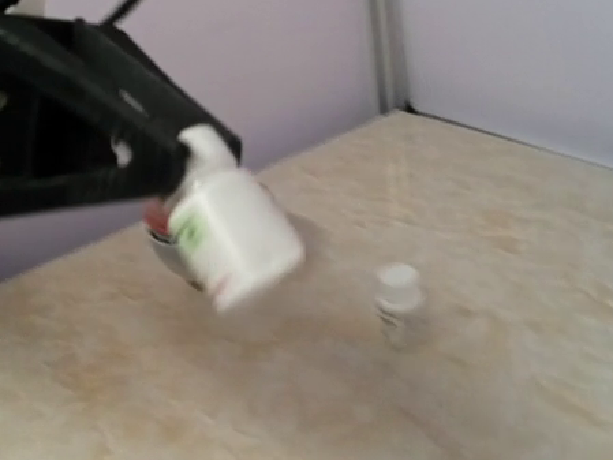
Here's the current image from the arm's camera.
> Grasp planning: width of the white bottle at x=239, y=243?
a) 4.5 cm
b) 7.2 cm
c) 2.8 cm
c
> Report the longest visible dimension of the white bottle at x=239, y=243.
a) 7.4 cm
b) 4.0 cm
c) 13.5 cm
b
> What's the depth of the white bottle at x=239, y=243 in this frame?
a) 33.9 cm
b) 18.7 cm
b
